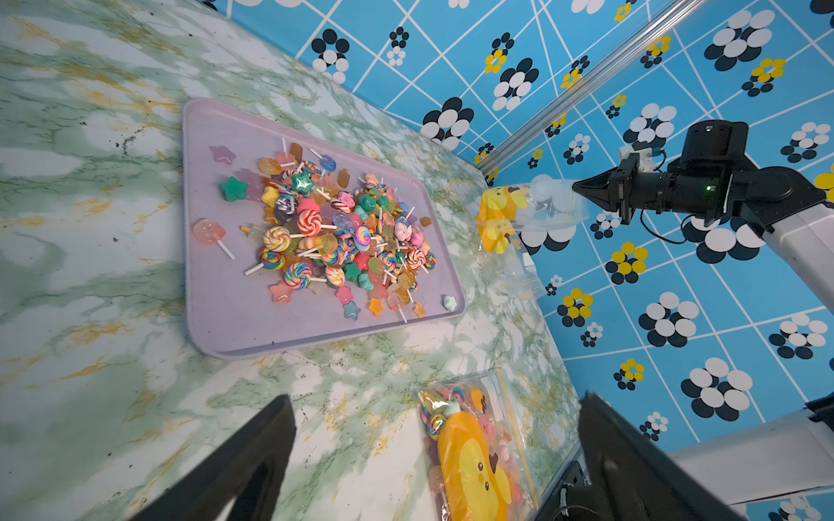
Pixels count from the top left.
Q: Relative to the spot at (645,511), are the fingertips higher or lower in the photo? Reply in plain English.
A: The fingertips are higher in the photo.
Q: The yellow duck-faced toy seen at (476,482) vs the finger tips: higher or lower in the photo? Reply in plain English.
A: The yellow duck-faced toy seen at (476,482) is lower in the photo.
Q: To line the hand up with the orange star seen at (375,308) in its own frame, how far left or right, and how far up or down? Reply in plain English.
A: The alignment correction needed for the orange star seen at (375,308) in the tool frame is 7.0 centimeters left and 14.6 centimeters down.
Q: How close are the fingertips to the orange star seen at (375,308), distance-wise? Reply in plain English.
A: From the end effector fingertips to the orange star seen at (375,308) it is 28.4 centimeters.
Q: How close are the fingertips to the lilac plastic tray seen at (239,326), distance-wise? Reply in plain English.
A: From the end effector fingertips to the lilac plastic tray seen at (239,326) it is 23.3 centimeters.
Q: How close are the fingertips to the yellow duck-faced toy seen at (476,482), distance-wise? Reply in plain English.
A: From the end effector fingertips to the yellow duck-faced toy seen at (476,482) it is 31.3 centimeters.
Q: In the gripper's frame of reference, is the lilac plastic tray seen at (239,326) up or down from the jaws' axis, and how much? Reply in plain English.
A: The up/down offset of the lilac plastic tray seen at (239,326) from the tool axis, in the tool frame, is 8.7 centimeters down.
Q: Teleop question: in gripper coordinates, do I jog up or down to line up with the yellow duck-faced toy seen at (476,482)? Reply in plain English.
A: In the gripper's frame, the vertical direction toward the yellow duck-faced toy seen at (476,482) is down.
